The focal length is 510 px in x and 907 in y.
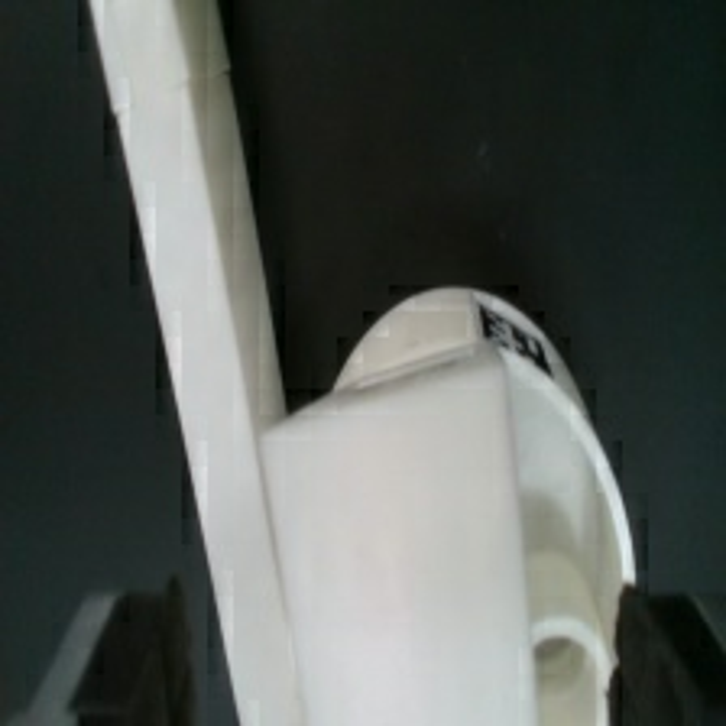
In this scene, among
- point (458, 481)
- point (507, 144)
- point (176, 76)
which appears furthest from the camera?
point (507, 144)

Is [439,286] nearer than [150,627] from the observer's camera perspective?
No

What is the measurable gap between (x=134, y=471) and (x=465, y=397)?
0.511 feet

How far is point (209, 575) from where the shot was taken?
19.2 cm

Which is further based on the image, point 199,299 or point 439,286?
point 439,286

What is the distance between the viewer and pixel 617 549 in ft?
0.478

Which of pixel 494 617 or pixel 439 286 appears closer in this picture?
pixel 494 617

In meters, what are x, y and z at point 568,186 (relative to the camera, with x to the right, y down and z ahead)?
(0.059, -0.028, 0.152)

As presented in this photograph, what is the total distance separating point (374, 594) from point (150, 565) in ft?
0.484

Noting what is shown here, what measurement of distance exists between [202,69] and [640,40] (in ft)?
0.395

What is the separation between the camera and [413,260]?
0.531 ft

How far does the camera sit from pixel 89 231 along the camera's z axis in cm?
17.2

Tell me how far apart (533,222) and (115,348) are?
142 mm

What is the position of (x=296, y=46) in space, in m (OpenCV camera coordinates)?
(-0.021, -0.052, 0.153)

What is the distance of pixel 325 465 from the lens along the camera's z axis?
7.2 cm

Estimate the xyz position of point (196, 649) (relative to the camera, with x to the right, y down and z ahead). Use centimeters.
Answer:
(-6.7, 6.4, 19.9)

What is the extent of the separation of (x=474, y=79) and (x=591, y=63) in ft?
0.106

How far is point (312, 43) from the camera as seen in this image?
15.3 centimetres

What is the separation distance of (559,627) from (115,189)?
0.519 feet

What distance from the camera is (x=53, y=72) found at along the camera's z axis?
0.534ft

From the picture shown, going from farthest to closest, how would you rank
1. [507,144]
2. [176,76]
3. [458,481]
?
[507,144], [176,76], [458,481]

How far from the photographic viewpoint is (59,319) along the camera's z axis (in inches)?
7.04

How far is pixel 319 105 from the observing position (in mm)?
156
